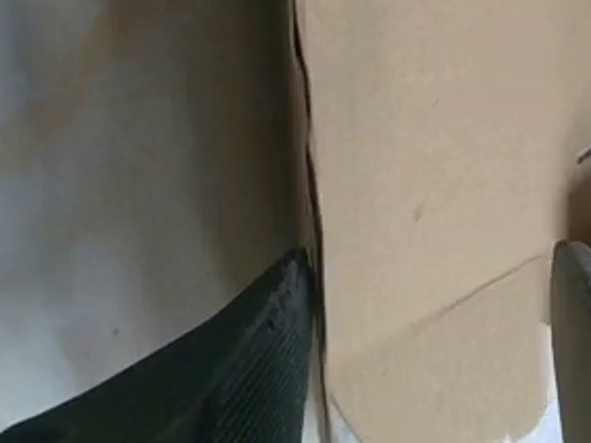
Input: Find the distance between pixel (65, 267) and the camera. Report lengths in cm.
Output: 16.0
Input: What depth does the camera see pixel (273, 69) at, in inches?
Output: 7.4
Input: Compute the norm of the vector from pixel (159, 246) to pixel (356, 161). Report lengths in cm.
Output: 5.8
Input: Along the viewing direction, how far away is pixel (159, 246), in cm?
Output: 17.4
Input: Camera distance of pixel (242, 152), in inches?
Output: 7.3
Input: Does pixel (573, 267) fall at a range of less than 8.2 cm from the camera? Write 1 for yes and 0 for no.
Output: 0
